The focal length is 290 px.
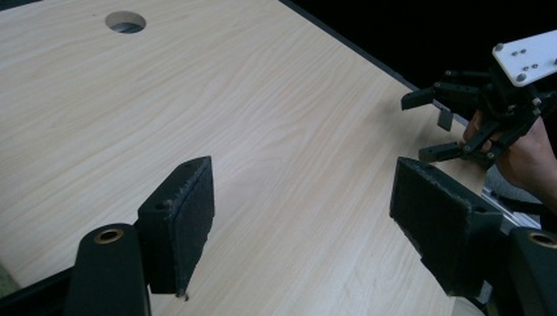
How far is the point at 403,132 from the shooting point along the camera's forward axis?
1.320 ft

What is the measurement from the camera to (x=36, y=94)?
289 mm

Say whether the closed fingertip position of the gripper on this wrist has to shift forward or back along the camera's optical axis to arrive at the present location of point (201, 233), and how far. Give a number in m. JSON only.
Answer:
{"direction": "back", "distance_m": 0.026}

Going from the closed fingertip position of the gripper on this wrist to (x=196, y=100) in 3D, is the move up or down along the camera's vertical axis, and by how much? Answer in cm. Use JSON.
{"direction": "up", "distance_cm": 7.4}

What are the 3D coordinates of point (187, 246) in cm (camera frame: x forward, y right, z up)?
(7.5, -2.4, -2.4)

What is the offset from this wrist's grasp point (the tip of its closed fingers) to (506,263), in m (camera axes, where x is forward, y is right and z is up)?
(-0.049, 0.041, -0.017)

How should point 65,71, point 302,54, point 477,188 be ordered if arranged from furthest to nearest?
1. point 302,54
2. point 477,188
3. point 65,71

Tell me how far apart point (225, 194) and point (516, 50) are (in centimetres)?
32.4

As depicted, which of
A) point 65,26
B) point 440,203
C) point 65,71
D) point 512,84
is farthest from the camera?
point 65,26

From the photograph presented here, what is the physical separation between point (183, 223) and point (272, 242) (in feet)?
0.680

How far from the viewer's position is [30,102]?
0.283 metres

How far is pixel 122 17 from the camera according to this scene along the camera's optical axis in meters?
0.392

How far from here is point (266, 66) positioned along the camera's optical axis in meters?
0.405

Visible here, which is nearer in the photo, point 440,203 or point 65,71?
point 440,203

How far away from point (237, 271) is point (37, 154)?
0.689ft

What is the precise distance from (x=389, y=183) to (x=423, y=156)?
0.051 m

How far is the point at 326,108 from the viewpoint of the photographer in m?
0.389

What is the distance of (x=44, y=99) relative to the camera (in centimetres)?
28.8

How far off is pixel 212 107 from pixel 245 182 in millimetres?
105

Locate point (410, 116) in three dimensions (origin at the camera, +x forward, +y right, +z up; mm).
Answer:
(426, 200, 61)

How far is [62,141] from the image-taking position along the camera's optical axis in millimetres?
269

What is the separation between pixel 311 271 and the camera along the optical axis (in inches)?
10.37

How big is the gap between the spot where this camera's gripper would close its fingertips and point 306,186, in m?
0.203

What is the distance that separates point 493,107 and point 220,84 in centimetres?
31.7

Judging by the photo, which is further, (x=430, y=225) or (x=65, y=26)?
(x=65, y=26)

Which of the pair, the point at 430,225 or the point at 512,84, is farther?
the point at 512,84

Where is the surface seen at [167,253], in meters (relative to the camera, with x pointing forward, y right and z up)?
(0.068, -0.026, -0.023)
